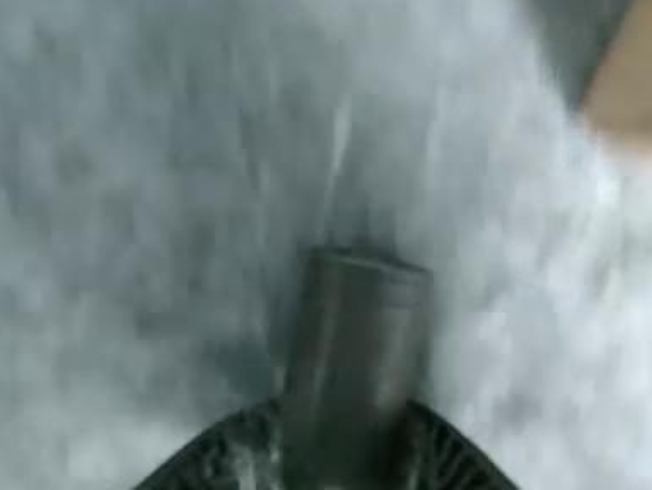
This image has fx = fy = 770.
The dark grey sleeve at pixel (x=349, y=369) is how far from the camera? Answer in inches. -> 4.1 in
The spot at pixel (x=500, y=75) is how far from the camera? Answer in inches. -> 4.1 in
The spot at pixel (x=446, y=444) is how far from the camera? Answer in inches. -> 4.3 in
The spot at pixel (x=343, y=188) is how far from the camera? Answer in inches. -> 4.3 in
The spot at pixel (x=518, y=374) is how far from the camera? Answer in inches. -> 4.4 in
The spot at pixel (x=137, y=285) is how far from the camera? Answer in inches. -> 4.5 in
